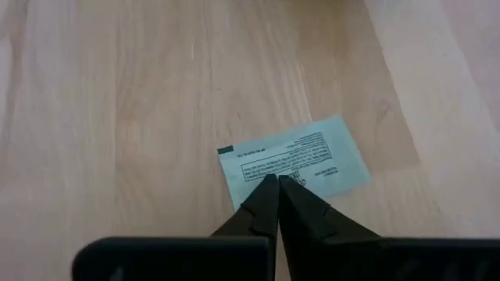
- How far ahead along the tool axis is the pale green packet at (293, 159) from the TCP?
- approximately 10 mm
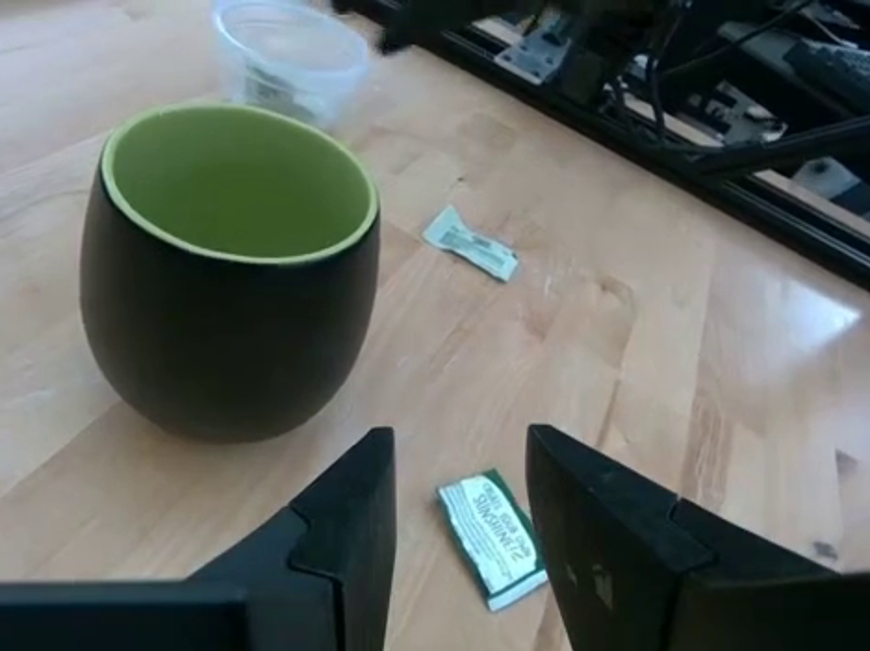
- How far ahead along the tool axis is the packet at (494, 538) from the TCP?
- approximately 109 mm
